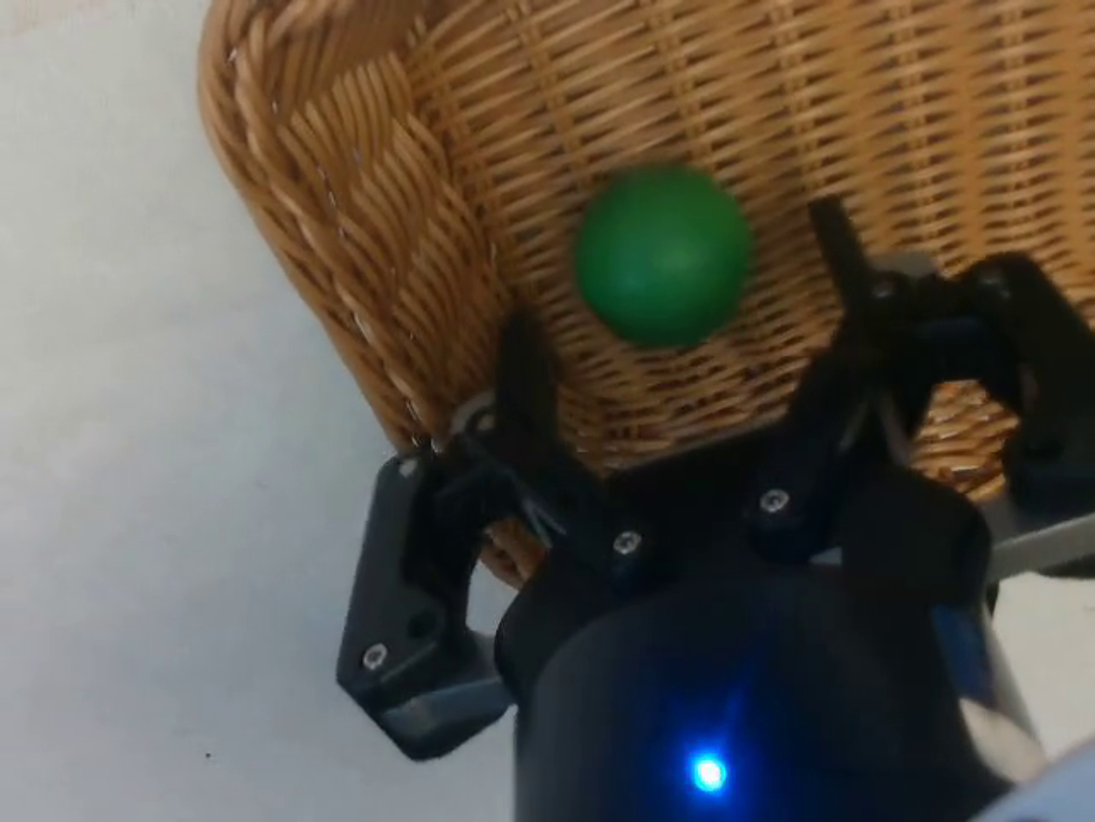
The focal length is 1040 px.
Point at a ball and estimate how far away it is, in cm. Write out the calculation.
Pixel: (662, 254)
Endpoints: (662, 165), (662, 346)
Size in the image = 346 - 165 = 181 px
Physical size ~ 4.2 cm
Depth = focal length * physical size / size in the image = 1040 * 4.2 / 181 = 24.1 cm
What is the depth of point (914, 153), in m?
0.26
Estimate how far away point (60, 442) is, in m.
0.33
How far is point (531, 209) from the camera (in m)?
0.26
